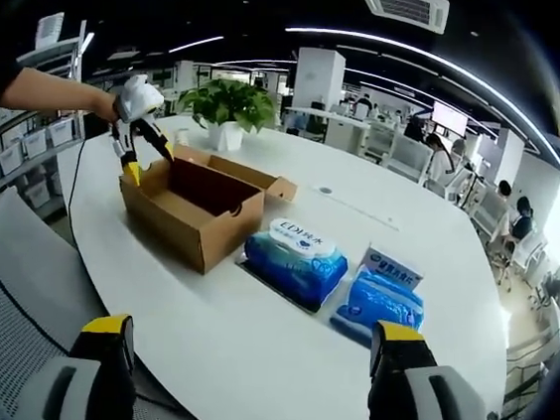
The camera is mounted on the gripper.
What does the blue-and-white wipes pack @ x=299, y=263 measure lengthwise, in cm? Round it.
14 centimetres
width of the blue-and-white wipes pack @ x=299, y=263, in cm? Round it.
10 centimetres
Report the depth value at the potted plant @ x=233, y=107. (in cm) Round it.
68 centimetres
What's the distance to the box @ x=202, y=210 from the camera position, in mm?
451 millimetres
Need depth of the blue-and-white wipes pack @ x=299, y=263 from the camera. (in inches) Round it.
11 inches
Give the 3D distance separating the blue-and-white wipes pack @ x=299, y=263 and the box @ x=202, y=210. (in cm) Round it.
26 centimetres
